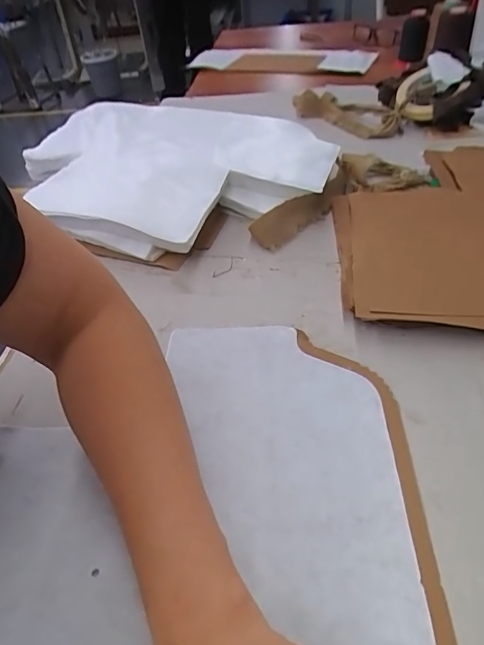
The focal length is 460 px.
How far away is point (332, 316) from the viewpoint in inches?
16.86

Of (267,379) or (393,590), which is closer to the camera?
(393,590)

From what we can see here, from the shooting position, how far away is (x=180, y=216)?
1.596 ft

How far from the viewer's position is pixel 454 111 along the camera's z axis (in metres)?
0.66

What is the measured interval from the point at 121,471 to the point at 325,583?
137mm

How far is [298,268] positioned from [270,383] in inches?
6.12

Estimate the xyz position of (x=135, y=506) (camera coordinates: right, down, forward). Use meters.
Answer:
(-0.059, 0.102, 0.254)

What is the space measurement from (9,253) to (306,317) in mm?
261

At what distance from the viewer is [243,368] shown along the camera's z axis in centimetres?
39.4

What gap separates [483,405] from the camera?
349 millimetres

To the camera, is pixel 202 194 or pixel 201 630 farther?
pixel 202 194

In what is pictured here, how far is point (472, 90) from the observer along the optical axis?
0.65 meters

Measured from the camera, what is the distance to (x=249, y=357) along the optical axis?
1.321 feet

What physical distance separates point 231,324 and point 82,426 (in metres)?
0.18

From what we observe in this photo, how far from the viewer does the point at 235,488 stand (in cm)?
31.5

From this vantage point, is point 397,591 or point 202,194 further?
point 202,194

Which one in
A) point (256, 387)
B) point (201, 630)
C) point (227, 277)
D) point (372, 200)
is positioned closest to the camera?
point (201, 630)

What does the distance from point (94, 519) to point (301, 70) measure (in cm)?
102.9

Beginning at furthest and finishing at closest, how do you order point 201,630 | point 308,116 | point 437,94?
point 308,116 → point 437,94 → point 201,630

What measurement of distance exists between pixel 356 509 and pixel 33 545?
0.684ft

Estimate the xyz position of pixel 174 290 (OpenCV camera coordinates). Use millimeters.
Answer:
(-70, -33, 476)

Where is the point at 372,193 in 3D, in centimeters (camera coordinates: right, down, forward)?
(15.5, -15.4, 54.5)

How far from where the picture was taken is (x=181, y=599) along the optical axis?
22.8 cm
